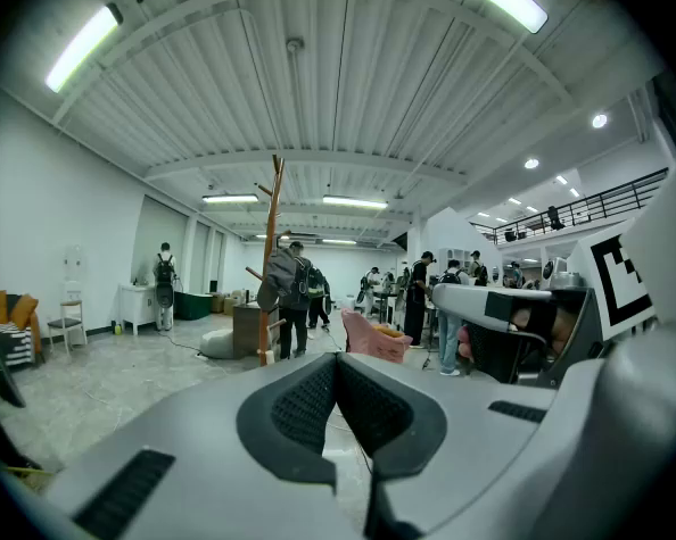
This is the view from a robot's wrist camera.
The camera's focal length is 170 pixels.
Input: From the camera's point of view, is the stand at (271, 224) or the surface at (205, 183) farther away?
Output: The surface at (205, 183)
Input: Does the surface at (357, 192) lie farther from the camera than the surface at (447, 225)?
Output: No
Input: Estimate how far from the lens the surface at (388, 141) is. Report lengths in m.
Output: 2.07m
Input: depth check: the surface at (207, 233) beyond the surface at (235, 209)?
Output: Yes
